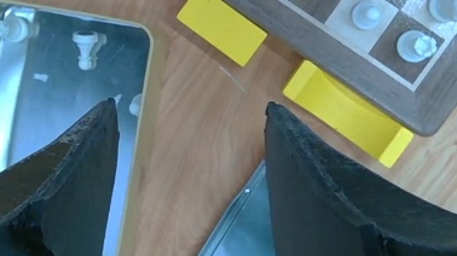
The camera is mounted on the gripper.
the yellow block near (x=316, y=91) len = 74 mm.
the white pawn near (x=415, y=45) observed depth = 273 mm.
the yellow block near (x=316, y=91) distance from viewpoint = 309 mm.
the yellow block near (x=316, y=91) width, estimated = 25 mm.
